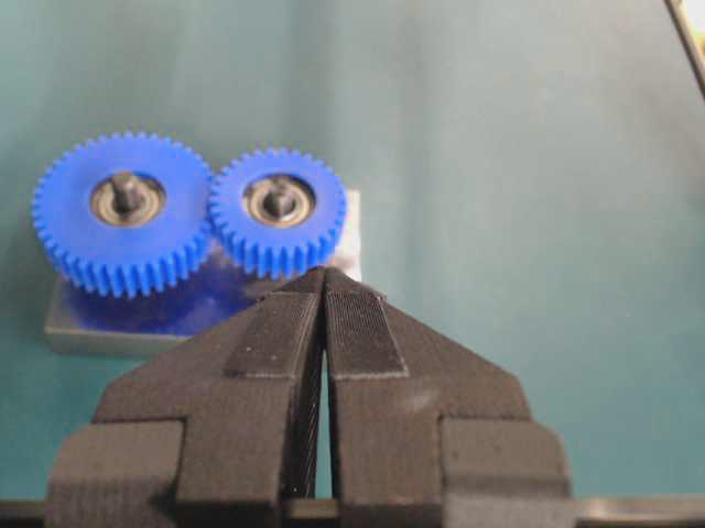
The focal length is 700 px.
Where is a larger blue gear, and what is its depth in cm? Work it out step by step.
Pixel: (106, 259)
Edges: (32, 213), (206, 216)
Apparent span = √((206 - 32)² + (216 - 213)²) = 174 px
Physical span ≈ 7.5 cm
Distance = focal length × physical span / apparent span = 700 × 7.5 / 174 = 30.2 cm
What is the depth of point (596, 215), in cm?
41.9
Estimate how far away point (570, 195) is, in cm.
42.6
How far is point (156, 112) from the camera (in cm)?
43.0
